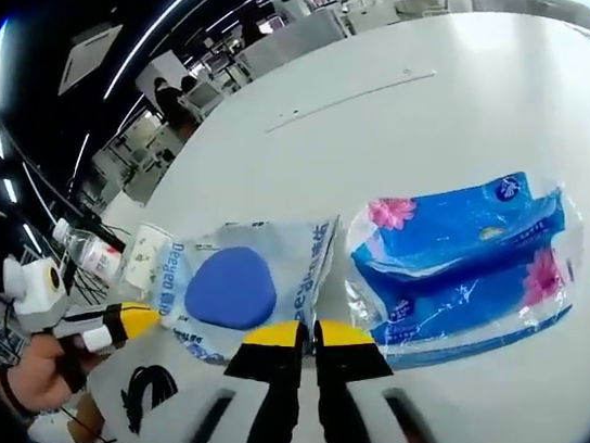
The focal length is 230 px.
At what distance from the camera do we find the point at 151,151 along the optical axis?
139.49 inches

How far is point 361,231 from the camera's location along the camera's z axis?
0.416 ft

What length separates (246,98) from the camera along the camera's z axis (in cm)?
66.4

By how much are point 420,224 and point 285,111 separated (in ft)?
1.12

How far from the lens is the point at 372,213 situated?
0.15m

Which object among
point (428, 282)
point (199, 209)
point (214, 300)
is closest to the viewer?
point (428, 282)

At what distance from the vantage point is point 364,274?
112mm

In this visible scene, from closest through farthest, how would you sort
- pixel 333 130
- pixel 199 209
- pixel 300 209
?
pixel 300 209, pixel 333 130, pixel 199 209

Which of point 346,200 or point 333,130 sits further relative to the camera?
point 333,130

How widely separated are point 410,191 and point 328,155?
108 mm

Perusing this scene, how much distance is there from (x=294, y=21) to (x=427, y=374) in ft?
3.70

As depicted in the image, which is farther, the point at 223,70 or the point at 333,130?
the point at 223,70

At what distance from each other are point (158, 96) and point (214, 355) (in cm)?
377.4

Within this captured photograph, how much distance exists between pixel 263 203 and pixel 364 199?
0.12 m

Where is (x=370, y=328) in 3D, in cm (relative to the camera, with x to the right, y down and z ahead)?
(3.8, 5.5, 10.4)

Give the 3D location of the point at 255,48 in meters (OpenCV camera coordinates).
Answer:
(-0.187, -0.783, 0.808)

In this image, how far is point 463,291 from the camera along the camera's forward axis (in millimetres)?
92

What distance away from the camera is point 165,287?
22.1 cm

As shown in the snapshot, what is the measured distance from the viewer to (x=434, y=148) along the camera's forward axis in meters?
0.17

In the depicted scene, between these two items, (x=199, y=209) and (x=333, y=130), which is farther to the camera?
(x=199, y=209)

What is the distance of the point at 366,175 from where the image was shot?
0.19 m

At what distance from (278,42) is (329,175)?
933 millimetres

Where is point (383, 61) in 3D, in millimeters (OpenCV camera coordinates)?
(167, -307, 336)
